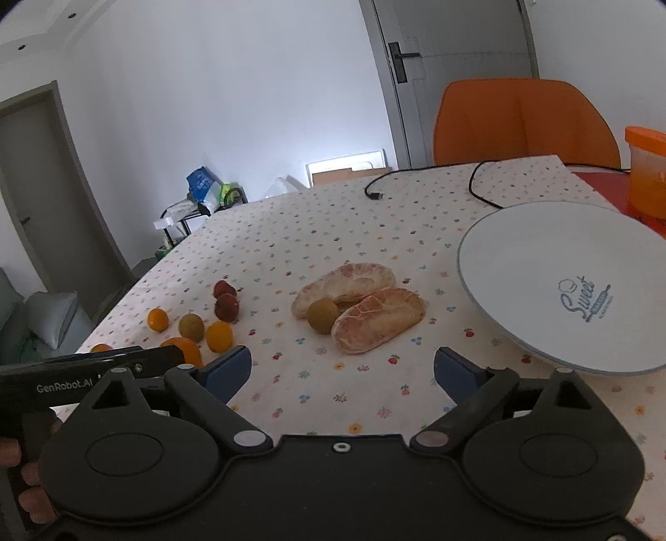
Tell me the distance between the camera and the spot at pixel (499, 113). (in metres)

0.585 metres

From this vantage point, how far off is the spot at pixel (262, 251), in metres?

0.388 metres

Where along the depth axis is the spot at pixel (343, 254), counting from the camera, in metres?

0.332 metres

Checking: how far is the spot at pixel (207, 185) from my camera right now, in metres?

1.742 metres

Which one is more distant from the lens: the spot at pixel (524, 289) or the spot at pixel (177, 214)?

the spot at pixel (177, 214)

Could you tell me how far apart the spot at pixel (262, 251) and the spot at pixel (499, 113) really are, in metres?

0.612 metres

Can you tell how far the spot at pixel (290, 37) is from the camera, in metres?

1.318 metres

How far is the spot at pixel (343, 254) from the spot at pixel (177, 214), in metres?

1.891 metres

